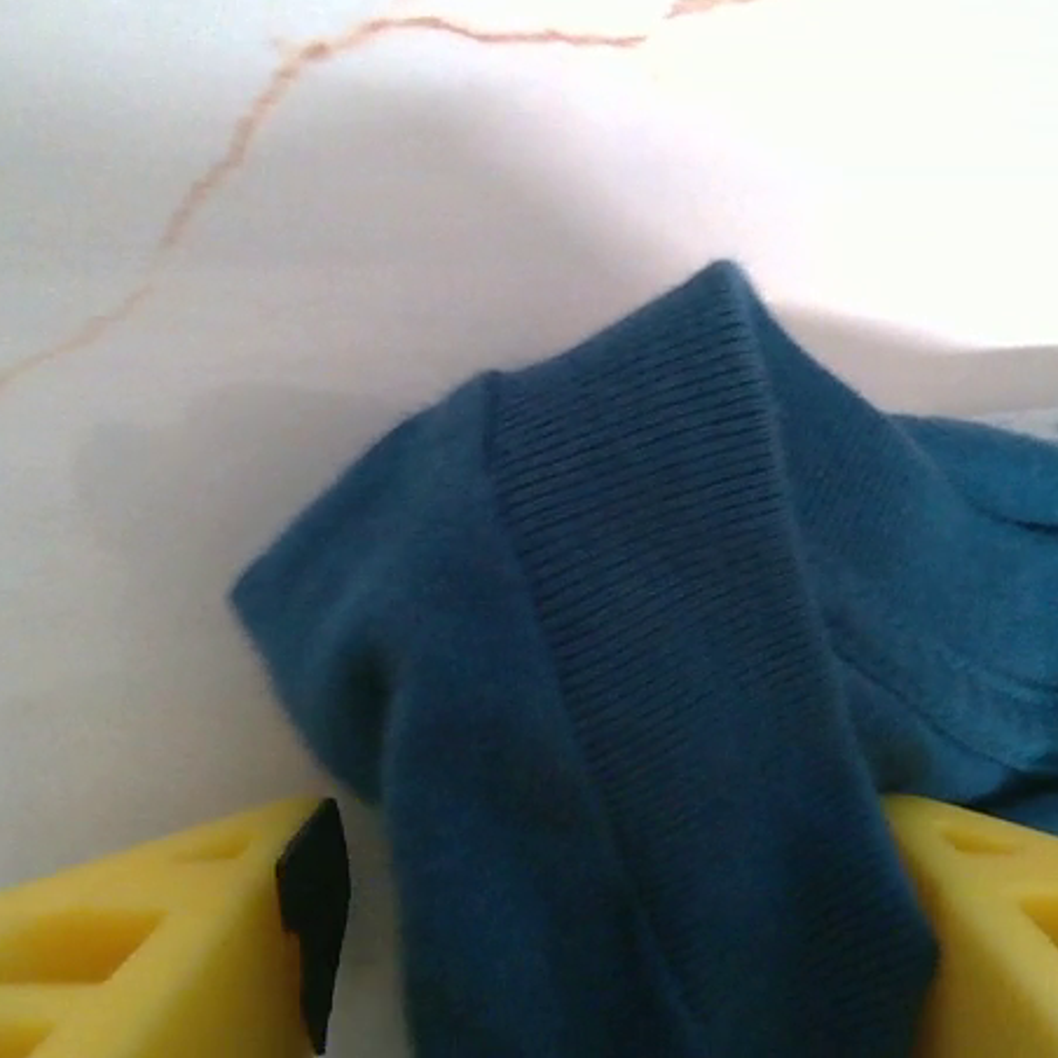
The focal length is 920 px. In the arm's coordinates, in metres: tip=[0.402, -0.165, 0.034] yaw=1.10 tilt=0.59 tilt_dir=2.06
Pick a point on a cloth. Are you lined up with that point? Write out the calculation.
Cloth: pixel (656, 602)
Going straight down, the gripper lands at: (597, 844)
Gap right in the picture ≈ -0.002 m
Gap up in the picture ≈ 0.026 m
Picture right, in the arm's axes = (cos(yaw), sin(yaw)) = (cos(1.10), sin(1.10)) = (0.454, 0.891)
Picture up, in the arm's axes = (-sin(yaw), cos(yaw)) = (-0.891, 0.454)
Move = gap right × picture right + gap up × picture up = -0.002 × (0.454, 0.891) + 0.026 × (-0.891, 0.454) = (-0.024, 0.010) m
New position = tip + move = (0.402, -0.165) + (-0.024, 0.010) = (0.378, -0.155) m
Length of the move = √((-0.024)² + 0.010²) = 0.026 m
Lined up (within 0.02 m)? 0.026 ≥ 0.02, so no
